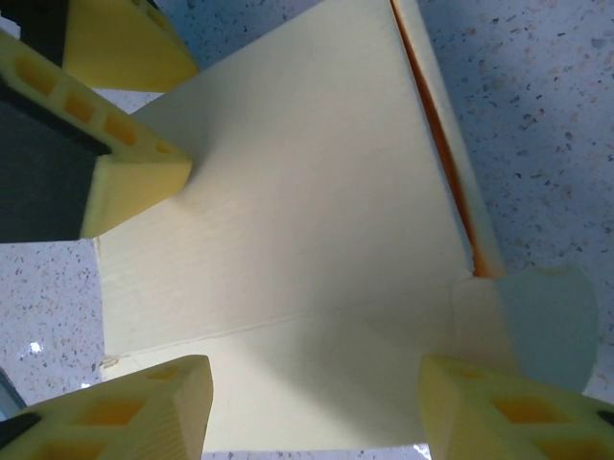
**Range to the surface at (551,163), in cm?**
The surface at (551,163) sits about 13.4 cm away.

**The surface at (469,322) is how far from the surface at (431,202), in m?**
Around 0.033 m, point to point.

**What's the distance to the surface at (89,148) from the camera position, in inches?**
3.8 in from the camera.

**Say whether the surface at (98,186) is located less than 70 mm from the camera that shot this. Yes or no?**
No

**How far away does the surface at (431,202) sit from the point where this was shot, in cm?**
The camera is 10.5 cm from the surface at (431,202).

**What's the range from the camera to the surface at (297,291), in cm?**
The depth is 11.7 cm.

